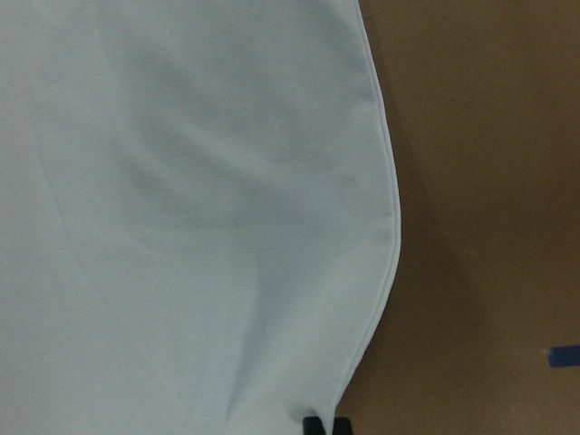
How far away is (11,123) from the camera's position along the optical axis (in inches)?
9.70

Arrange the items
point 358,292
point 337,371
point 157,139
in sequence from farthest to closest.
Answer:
1. point 157,139
2. point 358,292
3. point 337,371

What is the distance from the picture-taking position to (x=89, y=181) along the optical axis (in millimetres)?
239

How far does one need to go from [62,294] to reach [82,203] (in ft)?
0.18

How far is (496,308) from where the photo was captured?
20.7cm

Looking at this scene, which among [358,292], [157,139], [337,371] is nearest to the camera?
[337,371]

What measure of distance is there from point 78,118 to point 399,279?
0.20 meters

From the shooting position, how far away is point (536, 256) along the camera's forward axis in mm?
203

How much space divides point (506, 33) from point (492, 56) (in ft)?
0.04

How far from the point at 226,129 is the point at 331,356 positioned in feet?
0.42

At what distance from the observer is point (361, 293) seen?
21.0cm

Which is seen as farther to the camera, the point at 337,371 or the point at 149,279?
the point at 149,279

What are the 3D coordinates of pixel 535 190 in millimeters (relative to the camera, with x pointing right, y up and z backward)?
(118, 12, -203)

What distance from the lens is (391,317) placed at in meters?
0.21

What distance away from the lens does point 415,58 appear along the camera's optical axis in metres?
0.21

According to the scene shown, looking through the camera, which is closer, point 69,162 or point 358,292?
point 358,292

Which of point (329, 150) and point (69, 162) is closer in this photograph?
point (329, 150)

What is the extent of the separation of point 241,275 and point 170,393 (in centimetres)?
7.9

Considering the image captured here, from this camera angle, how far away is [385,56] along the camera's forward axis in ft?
0.70

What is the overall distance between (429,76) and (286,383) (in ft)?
0.55

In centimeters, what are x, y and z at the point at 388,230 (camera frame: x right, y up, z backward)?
(4.9, -0.7, -21.3)

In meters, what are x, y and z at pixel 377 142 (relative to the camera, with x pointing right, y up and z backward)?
(0.044, 0.037, -0.213)

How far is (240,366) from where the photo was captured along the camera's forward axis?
22.6 centimetres
